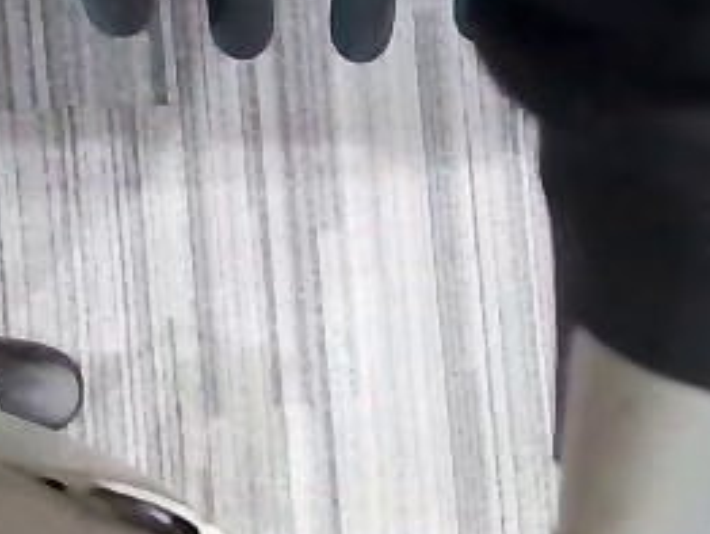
The picture puts point (556, 31) at a depth of 0.062 m.
The camera's distance to point (592, 502) comes out to 0.080 m.
Point (264, 139) and point (109, 174) sit about 0.111 m from each other.
